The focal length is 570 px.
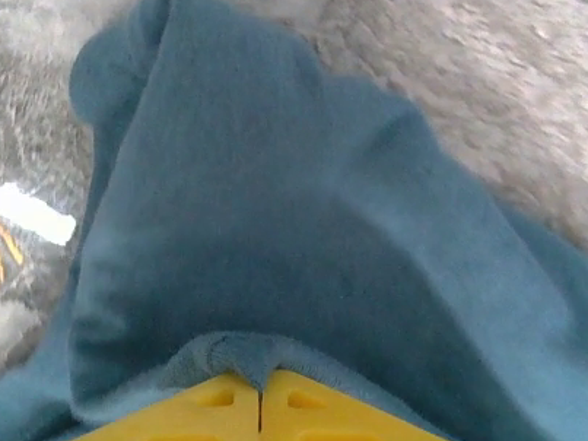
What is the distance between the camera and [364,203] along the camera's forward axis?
0.363 ft

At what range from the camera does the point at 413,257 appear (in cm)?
11.5

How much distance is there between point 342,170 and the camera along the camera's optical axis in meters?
0.108

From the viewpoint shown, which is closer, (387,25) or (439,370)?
(387,25)

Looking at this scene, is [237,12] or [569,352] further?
[569,352]

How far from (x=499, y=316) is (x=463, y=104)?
0.044 metres

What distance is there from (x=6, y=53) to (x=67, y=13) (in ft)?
0.049

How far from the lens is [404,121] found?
108 mm

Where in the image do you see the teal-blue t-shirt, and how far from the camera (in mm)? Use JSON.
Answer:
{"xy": [273, 218], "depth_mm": 110}

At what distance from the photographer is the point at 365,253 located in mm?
115

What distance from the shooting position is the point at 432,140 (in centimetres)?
10.9

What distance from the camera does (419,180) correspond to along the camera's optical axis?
110 millimetres

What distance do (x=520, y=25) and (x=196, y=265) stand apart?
0.250ft

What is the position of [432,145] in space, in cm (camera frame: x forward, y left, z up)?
(10.9, -2.6, 1.4)

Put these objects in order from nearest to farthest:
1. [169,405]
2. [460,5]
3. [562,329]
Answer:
[169,405] < [460,5] < [562,329]

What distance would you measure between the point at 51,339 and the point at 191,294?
1.88 inches

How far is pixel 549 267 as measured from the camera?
0.418ft

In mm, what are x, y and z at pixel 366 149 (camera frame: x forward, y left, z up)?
(107, -13, 13)
